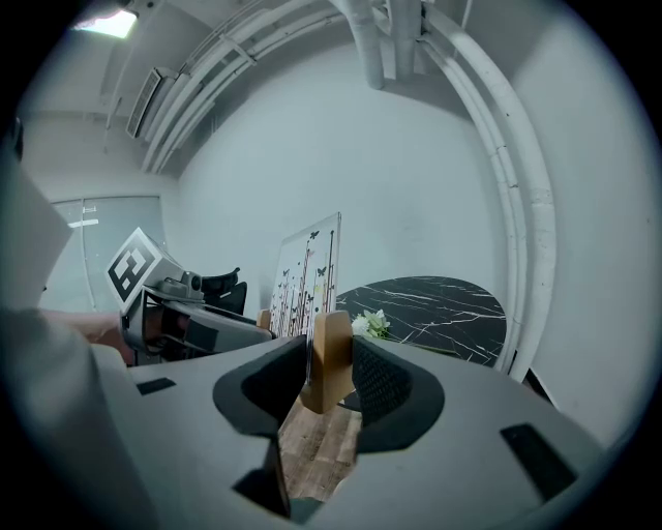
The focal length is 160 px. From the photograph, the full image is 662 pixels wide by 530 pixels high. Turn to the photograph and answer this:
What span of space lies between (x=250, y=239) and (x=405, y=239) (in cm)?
123.7

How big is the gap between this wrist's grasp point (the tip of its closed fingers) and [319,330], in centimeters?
0.5

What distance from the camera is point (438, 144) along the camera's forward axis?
2.210 feet

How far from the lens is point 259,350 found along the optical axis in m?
0.078

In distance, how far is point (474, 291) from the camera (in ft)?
1.600

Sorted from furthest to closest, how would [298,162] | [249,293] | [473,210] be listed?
1. [249,293]
2. [298,162]
3. [473,210]

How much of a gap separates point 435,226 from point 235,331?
996 millimetres

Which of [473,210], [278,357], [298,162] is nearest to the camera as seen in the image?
[278,357]

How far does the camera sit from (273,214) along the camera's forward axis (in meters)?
1.165

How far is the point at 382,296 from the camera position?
2.449 ft

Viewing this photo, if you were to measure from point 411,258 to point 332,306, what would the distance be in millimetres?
899

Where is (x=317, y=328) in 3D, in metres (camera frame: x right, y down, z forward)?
(-0.010, 0.047, 0.108)

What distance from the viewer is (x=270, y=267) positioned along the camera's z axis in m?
1.265

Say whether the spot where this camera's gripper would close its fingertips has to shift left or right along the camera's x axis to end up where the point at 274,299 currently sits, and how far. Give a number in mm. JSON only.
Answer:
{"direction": "left", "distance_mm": 52}

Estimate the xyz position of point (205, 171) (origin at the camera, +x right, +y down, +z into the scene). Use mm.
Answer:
(-1552, -1129, 1451)

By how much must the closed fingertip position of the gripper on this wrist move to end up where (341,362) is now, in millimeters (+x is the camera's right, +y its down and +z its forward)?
(15, 24, 2)

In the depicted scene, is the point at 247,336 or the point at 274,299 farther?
the point at 274,299

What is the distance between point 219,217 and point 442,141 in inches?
79.16

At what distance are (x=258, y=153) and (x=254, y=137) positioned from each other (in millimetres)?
196

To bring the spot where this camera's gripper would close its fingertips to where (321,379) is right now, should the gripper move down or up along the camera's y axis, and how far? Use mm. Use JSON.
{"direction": "down", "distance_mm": 33}

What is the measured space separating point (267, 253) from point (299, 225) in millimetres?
387

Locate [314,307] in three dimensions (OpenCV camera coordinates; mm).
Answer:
(-14, 37, 126)

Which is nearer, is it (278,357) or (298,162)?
(278,357)

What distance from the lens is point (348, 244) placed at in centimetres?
100.2

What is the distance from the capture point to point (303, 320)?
0.422 feet

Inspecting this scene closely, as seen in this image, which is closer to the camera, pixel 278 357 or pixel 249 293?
pixel 278 357

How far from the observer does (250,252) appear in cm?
132.0
